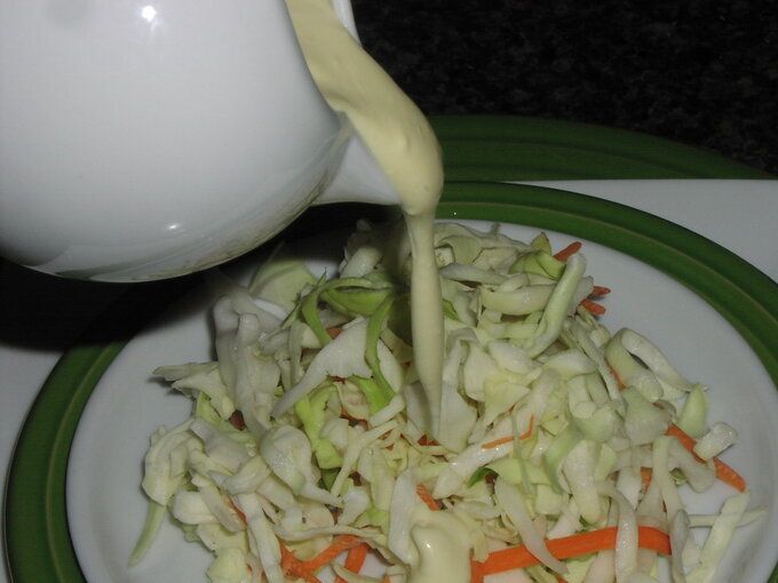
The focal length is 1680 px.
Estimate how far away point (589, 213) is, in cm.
51.9
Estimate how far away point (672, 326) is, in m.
0.489
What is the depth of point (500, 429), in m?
0.451
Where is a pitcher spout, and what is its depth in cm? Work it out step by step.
Pixel: (358, 178)
Opposite edges: (336, 169), (398, 199)
Apparent size = sqrt((398 - 336)**2 + (199 - 169)**2) = 69 px
Actual size ~ 1.6 cm
Distance from the camera = focal length * actual size / apparent size = 1680 * 1.6 / 69 = 39.0 cm
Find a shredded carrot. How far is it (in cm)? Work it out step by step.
Pixel: (573, 549)
Opposite edges: (482, 565), (665, 535)
Apparent size = sqrt((665 - 482)**2 + (565 - 535)**2) = 185 px
Actual size ~ 4.8 cm
Distance from the camera = focal length * actual size / apparent size = 1680 * 4.8 / 185 = 43.6 cm
